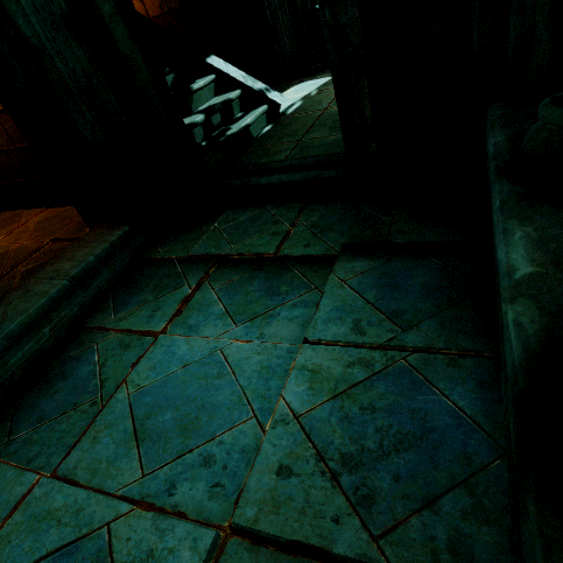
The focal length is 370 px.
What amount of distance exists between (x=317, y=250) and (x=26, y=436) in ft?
6.67

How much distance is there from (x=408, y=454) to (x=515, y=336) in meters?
0.80

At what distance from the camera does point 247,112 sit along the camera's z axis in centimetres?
506

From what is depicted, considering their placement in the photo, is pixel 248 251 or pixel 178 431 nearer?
pixel 178 431

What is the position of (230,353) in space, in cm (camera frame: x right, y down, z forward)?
(-28, 41, 211)

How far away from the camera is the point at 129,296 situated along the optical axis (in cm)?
291

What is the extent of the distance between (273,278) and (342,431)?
4.32 ft

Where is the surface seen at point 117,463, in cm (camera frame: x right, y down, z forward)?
(-75, 84, 177)

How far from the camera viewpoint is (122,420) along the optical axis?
6.44ft

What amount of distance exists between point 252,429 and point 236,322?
799mm

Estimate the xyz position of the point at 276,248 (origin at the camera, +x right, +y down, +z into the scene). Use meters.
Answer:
(-0.03, -0.24, 2.80)

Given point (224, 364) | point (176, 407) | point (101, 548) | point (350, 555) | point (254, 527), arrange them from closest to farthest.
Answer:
1. point (350, 555)
2. point (254, 527)
3. point (101, 548)
4. point (176, 407)
5. point (224, 364)

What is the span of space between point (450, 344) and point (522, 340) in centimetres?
99

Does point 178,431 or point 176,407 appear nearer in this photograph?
point 178,431

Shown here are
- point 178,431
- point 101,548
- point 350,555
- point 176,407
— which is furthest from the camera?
point 176,407

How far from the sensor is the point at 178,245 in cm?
335

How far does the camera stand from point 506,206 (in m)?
1.10

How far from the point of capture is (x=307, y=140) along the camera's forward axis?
13.9 feet

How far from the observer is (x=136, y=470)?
5.60 ft

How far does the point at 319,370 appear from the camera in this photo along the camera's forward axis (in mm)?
1778

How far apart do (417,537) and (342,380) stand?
2.22 feet

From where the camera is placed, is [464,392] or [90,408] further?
[90,408]

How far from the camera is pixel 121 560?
1387mm
